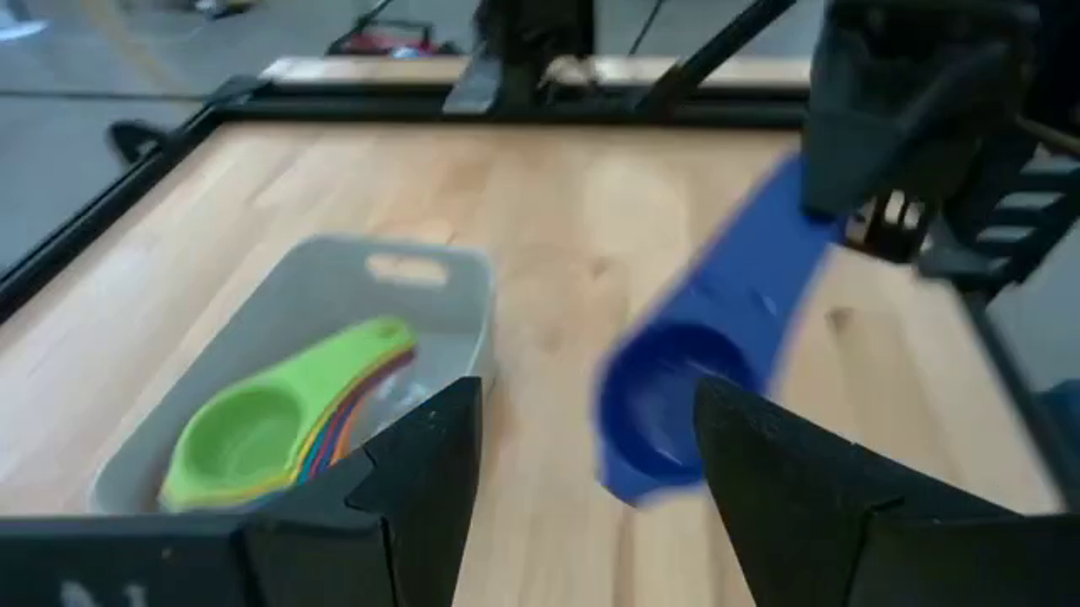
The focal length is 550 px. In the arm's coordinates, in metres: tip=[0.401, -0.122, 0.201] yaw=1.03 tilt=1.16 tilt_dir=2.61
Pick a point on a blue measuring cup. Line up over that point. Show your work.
Blue measuring cup: at (714, 329)
Going straight down, the gripper lands: below the picture
Gap right in the picture: about 0.036 m
Gap up in the picture: about 0.039 m
Picture right, in the arm's axes = (cos(yaw), sin(yaw)) = (cos(1.03), sin(1.03)) = (0.515, 0.857)
Picture up, in the arm's axes = (-sin(yaw), cos(yaw)) = (-0.857, 0.515)
Move = gap right * picture right + gap up * picture up = 0.036 * (0.515, 0.857) + 0.039 * (-0.857, 0.515) = (-0.015, 0.051) m
Goal = tip + move = (0.401, -0.122) + (-0.015, 0.051) = (0.386, -0.071) m
Length of the move = sqrt((-0.015)^2 + 0.051^2) = 0.053 m
Lined up already (within 0.02 m)? 0.053 >= 0.02, so no
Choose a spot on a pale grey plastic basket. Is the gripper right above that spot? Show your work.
Pale grey plastic basket: at (321, 294)
Going straight down, the gripper lands: below the picture
Gap right in the picture: about -0.163 m
Gap up in the picture: about 0.203 m
Picture right, in the arm's axes = (cos(yaw), sin(yaw)) = (cos(1.03), sin(1.03)) = (0.515, 0.857)
Picture up, in the arm's axes = (-sin(yaw), cos(yaw)) = (-0.857, 0.515)
Move = gap right * picture right + gap up * picture up = -0.163 * (0.515, 0.857) + 0.203 * (-0.857, 0.515) = (-0.258, -0.035) m
Goal = tip + move = (0.401, -0.122) + (-0.258, -0.035) = (0.143, -0.157) m
Length of the move = sqrt((-0.258)^2 + (-0.035)^2) = 0.260 m
Lined up (within 0.02 m)? 0.260 >= 0.02, so no
